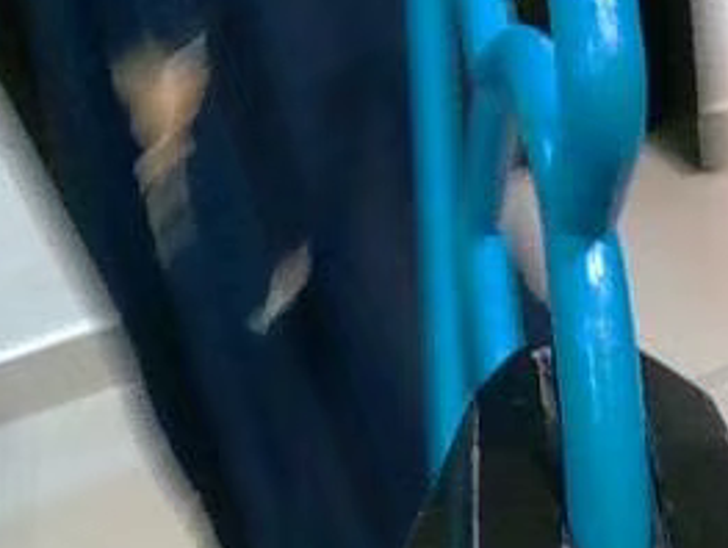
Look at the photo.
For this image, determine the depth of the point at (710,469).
About 3 in

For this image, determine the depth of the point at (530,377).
About 3 in

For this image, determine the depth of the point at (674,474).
About 3 in

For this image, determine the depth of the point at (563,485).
About 3 in

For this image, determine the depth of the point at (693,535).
About 3 in

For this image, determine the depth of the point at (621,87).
About 3 in

